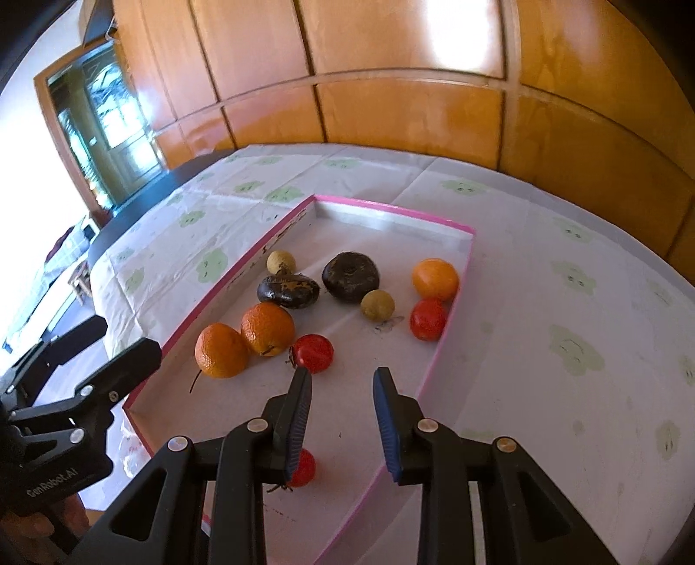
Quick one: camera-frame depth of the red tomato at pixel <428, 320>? Roughly 18 cm.
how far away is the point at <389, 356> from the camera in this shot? Roughly 19 cm.
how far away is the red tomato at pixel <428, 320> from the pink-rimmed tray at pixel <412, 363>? Roughly 3 cm.
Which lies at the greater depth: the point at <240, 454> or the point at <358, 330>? The point at <358, 330>.
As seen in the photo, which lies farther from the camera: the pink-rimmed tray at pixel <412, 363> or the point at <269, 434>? The pink-rimmed tray at pixel <412, 363>.
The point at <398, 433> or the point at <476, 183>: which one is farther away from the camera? The point at <476, 183>.
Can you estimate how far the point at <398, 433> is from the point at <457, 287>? Roughly 14 cm.
